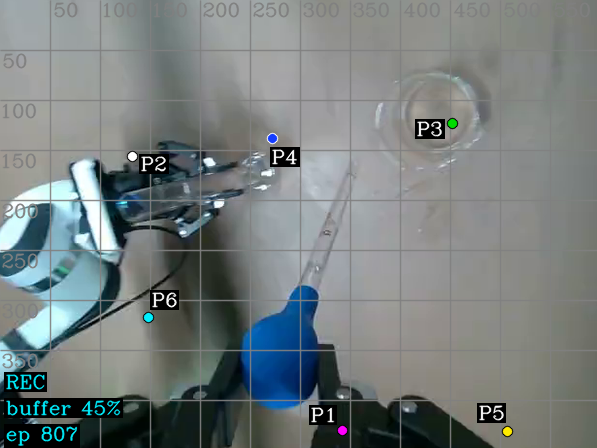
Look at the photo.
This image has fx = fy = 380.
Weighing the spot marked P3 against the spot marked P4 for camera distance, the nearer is the spot marked P3.
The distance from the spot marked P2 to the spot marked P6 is 36 cm.
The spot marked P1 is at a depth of 9 cm.
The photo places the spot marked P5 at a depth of 54 cm.
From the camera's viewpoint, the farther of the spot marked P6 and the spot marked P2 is the spot marked P6.
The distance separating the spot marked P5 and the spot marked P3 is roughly 45 cm.
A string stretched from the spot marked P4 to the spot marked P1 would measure 51 cm.
